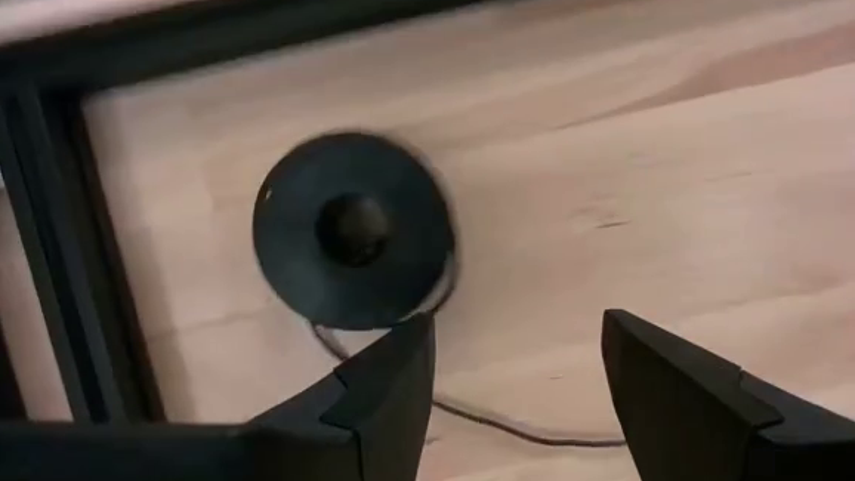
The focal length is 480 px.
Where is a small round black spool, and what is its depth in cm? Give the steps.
Location: (351, 230)
Edges: (281, 160), (422, 302)
Span in the image = √((422 - 281)² + (302 - 160)²) = 200 px
True span ≈ 7.1 cm
Depth = focal length × true span / span in the image = 480 × 7.1 / 200 = 17.0 cm
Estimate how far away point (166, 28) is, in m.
0.183
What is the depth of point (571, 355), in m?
0.205
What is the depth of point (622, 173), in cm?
20.1
